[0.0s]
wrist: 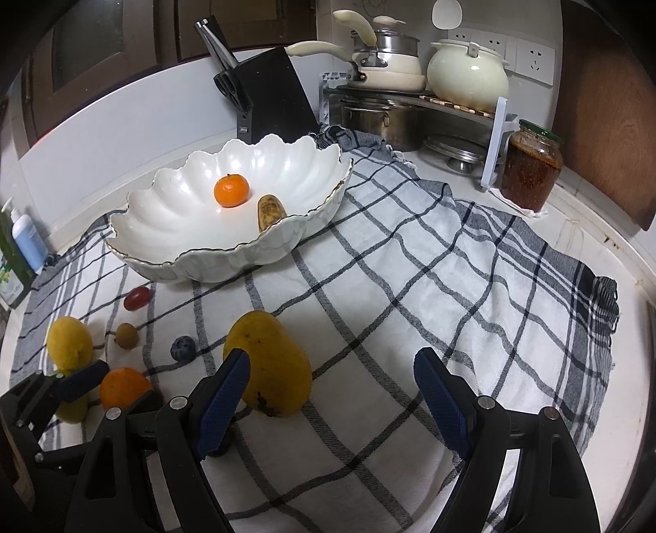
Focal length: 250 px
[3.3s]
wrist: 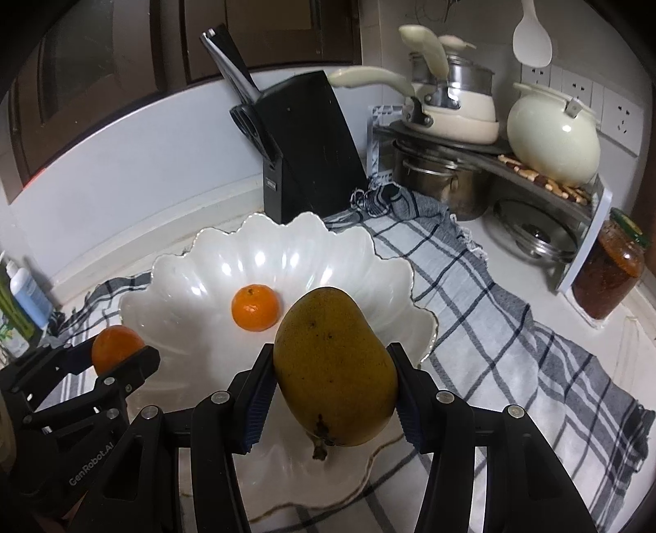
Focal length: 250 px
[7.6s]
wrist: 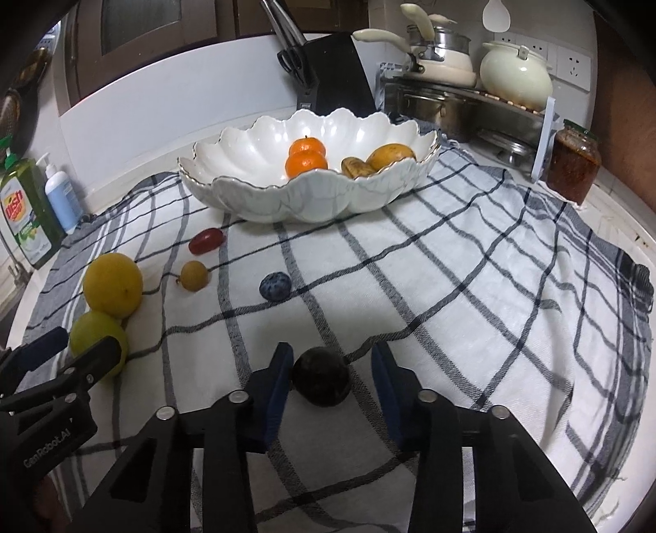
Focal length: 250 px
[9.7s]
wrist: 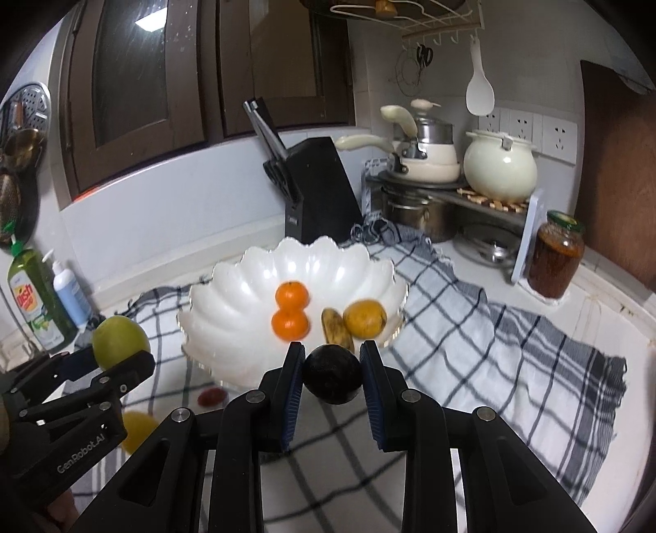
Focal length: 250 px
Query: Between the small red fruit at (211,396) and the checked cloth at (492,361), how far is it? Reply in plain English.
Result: 0.334 m or so.
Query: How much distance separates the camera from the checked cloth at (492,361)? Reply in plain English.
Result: 0.257 m from the camera.
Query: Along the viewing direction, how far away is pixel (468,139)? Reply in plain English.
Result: About 0.492 m.
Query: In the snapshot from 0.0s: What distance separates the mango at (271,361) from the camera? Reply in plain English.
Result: I'd say 0.133 m.
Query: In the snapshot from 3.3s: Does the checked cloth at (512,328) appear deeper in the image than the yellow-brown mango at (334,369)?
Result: yes
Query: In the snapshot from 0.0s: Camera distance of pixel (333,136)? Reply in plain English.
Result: About 0.443 m from the camera.
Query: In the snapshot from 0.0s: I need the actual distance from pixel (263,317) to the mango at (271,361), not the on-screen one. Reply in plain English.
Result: Approximately 0.040 m.
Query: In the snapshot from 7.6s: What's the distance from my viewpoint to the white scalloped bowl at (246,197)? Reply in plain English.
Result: 0.159 m or so.
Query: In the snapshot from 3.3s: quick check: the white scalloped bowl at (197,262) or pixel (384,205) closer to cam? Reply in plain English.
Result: Looks like the white scalloped bowl at (197,262).
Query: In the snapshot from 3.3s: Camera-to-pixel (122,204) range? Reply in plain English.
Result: About 0.305 m from the camera.
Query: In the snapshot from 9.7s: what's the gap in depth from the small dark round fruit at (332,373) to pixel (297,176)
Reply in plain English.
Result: Around 0.324 m deeper.
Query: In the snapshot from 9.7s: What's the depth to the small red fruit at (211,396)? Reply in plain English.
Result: About 0.237 m.
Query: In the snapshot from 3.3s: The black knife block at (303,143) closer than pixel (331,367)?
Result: no
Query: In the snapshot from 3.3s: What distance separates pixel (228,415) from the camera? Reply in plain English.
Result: Its depth is about 0.068 m.
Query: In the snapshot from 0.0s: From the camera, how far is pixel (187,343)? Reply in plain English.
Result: Roughly 0.164 m.
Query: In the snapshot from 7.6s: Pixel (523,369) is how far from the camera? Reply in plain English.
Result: 0.118 m from the camera.
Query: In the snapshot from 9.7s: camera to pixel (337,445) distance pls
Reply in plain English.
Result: Close to 0.203 m.
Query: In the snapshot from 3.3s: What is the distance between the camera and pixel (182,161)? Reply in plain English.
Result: Somewhere near 0.327 m.
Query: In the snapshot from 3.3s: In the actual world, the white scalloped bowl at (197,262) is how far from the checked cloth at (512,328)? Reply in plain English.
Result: Around 0.357 m.
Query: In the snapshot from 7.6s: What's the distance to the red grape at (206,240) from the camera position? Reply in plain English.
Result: Approximately 0.203 m.
